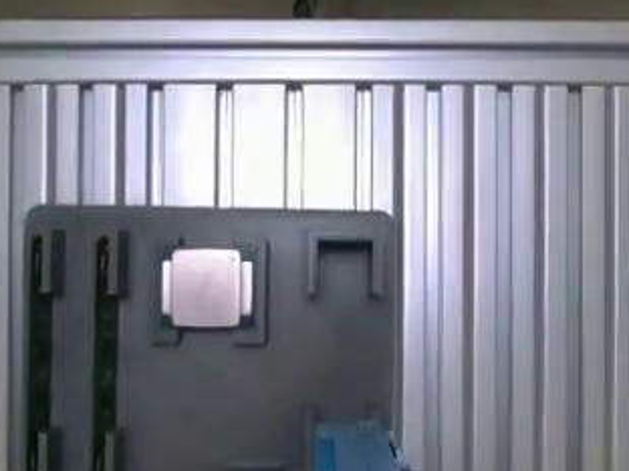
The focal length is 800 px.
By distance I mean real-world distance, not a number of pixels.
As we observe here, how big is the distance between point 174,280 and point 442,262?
149 millimetres

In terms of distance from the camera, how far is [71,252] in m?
0.440

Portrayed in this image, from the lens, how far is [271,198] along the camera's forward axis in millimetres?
451

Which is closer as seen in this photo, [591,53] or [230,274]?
[230,274]

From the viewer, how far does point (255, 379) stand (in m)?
0.435

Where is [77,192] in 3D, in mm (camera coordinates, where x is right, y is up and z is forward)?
(-134, 24, 453)

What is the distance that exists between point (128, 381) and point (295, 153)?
0.158m

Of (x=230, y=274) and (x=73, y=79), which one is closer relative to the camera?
(x=230, y=274)

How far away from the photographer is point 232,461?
431 millimetres

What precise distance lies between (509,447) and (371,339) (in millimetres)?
100

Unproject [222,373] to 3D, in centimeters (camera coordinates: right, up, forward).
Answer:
(-5.1, -7.7, 43.5)

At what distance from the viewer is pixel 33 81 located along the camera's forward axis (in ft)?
1.505

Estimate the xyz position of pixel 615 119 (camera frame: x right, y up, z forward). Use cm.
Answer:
(17.2, 6.5, 45.5)

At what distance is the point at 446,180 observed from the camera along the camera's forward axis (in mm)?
451

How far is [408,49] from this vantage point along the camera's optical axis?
0.463 m

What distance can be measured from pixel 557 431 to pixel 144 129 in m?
0.288

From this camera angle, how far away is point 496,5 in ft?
4.307

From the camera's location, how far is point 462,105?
455mm

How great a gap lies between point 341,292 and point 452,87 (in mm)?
133

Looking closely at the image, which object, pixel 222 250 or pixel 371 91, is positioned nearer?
pixel 222 250

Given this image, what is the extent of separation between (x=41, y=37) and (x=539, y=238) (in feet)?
0.999
